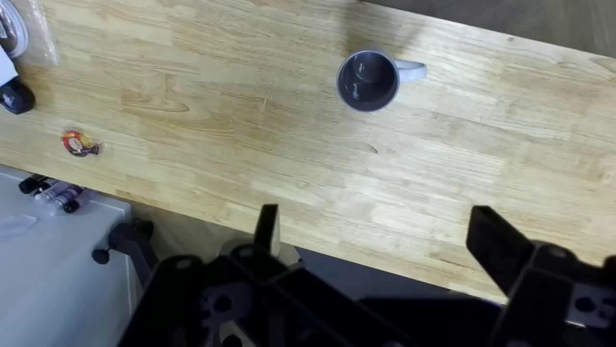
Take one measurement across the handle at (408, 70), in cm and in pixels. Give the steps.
Physical size ≈ 4.1 cm
Endpoints: (398, 70), (427, 70)
Size in the image = 427 - 398 = 29 px
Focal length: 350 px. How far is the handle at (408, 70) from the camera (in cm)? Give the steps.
Depth = focal length × physical size / size in the image = 350 × 4.1 / 29 = 49.5 cm
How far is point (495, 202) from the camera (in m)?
0.662
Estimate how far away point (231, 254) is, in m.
0.114
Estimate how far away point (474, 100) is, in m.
0.581
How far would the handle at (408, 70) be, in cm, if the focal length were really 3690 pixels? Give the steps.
Depth = focal length × physical size / size in the image = 3690 × 4.1 / 29 = 521.7 cm
